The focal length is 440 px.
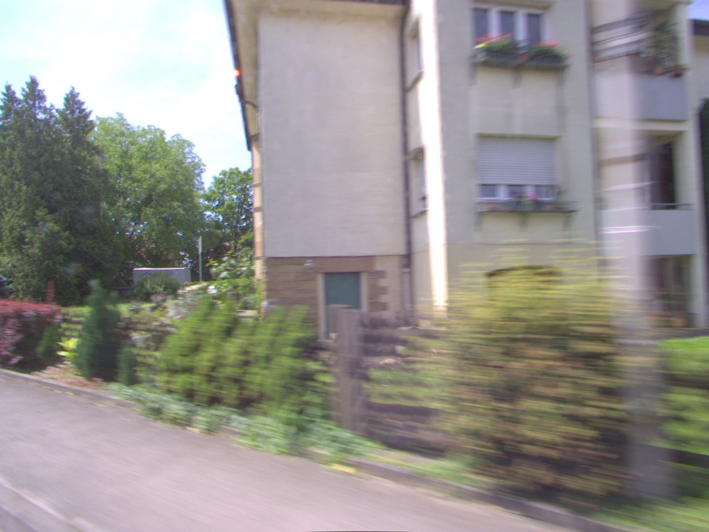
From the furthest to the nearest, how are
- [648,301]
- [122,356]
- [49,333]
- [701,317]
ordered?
[701,317] → [49,333] → [122,356] → [648,301]

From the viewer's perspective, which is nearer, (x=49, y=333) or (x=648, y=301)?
(x=648, y=301)

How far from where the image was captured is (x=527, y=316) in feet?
8.94

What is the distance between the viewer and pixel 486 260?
9.16 m

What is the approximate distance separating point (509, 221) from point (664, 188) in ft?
20.0

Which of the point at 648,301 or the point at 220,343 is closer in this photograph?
the point at 648,301

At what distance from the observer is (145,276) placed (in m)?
23.3

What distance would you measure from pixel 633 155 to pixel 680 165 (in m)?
10.5

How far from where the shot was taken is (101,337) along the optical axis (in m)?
5.46

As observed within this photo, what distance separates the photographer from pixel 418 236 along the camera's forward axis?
1051 cm

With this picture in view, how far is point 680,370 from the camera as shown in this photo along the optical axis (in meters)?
6.10

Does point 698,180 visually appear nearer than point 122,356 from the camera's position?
No

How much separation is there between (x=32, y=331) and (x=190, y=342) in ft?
12.3

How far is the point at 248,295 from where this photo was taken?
17492 mm

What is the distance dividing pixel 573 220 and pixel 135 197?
30948mm

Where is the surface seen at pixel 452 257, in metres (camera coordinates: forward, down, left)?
(9.03, -0.16, -2.03)

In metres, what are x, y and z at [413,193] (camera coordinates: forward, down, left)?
(10.82, -1.73, -1.46)

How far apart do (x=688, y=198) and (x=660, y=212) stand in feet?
3.52

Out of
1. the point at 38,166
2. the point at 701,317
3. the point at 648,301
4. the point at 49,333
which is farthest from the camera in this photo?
the point at 38,166

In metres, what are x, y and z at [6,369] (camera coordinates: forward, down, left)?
(6.34, 1.45, 5.07)

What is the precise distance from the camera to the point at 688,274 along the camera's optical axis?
1041 cm

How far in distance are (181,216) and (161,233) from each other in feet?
6.31

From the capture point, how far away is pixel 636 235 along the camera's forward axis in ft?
7.91
